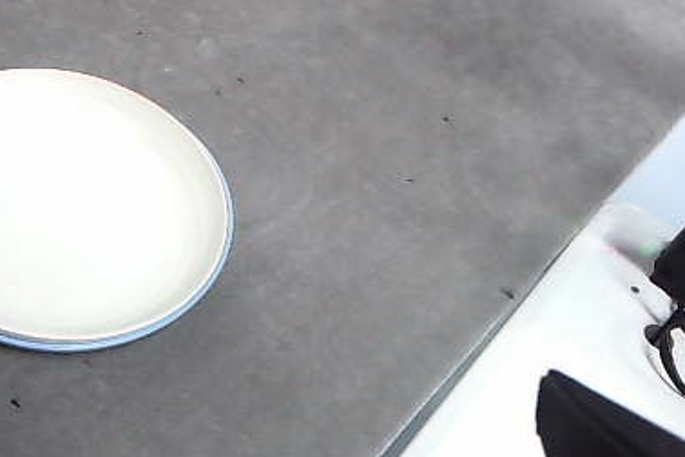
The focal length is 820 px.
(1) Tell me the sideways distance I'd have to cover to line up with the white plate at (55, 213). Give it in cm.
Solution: left: 11.2 cm
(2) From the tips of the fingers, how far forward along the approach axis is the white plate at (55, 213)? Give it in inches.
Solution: about 14.3 in
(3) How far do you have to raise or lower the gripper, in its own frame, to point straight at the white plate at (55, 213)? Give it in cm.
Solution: down: 11.2 cm
